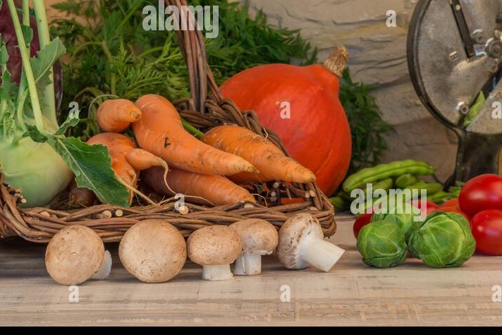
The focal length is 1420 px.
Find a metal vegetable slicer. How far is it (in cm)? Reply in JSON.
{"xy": [489, 51], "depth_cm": 103.6}
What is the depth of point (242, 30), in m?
1.13
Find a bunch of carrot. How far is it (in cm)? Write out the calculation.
Position in the image: (185, 154)
Opposite edges: (88, 139), (314, 178)
Apparent span = sqrt((314 - 88)**2 + (178 - 139)**2) = 229 px
True span ~ 14.9 cm
Depth = focal length * true span / apparent span = 1420 * 14.9 / 229 = 92.4 cm
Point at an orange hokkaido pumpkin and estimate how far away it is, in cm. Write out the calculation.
Position in the image: (302, 112)
Opposite edges: (261, 66), (347, 169)
Apparent span = sqrt((347 - 261)**2 + (169 - 66)**2) = 134 px
True span ~ 9.9 cm
Depth = focal length * true span / apparent span = 1420 * 9.9 / 134 = 104.9 cm
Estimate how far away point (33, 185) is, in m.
0.89
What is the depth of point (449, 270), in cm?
86.9
